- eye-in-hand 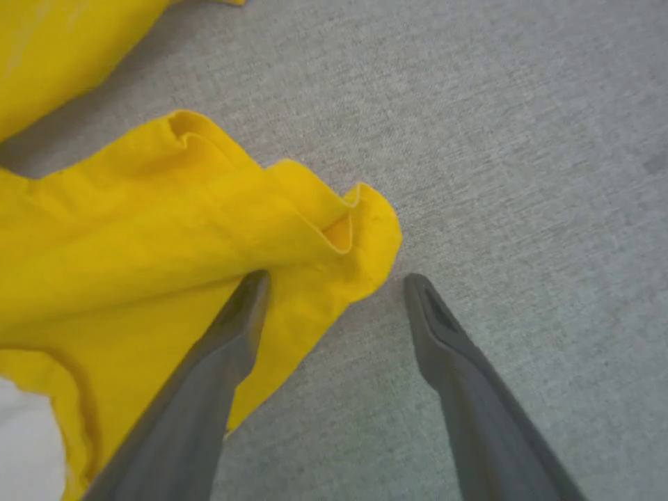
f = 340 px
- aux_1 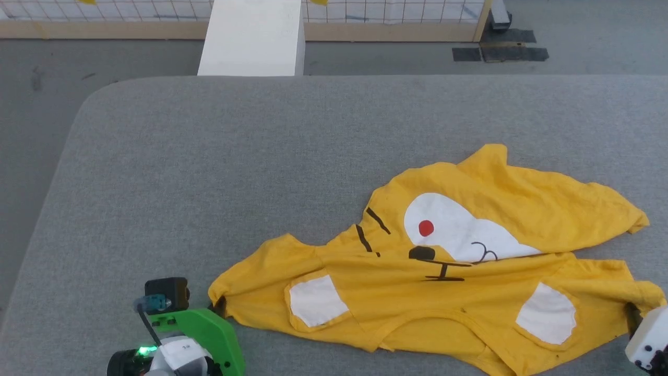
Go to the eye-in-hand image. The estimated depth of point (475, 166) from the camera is 112 millimeters.
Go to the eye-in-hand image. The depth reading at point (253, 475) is 102 millimeters.
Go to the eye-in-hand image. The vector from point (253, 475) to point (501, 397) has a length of 78 millimeters.
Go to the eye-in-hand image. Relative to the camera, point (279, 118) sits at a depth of 113 millimeters.
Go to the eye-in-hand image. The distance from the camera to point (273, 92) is 114 millimeters.
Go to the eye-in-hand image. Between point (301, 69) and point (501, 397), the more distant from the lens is point (301, 69).
